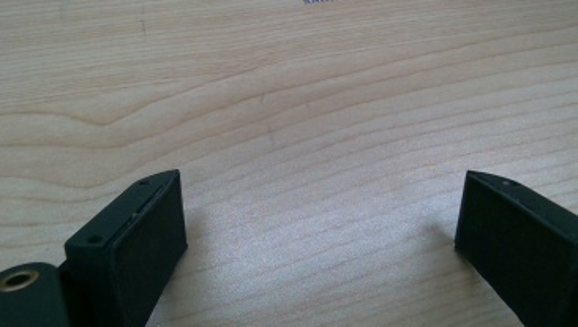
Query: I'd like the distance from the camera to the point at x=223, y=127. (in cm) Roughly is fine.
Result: Approx. 12 centimetres
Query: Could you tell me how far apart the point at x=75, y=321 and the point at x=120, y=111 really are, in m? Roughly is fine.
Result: Approx. 0.08 metres
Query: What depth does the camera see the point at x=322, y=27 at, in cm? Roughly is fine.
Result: Approx. 15 centimetres
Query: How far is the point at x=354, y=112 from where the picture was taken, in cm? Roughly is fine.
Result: Approx. 13 centimetres
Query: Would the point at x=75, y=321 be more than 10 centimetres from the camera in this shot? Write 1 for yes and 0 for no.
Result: 0
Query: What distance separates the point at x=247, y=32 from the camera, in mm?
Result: Approx. 145 millimetres
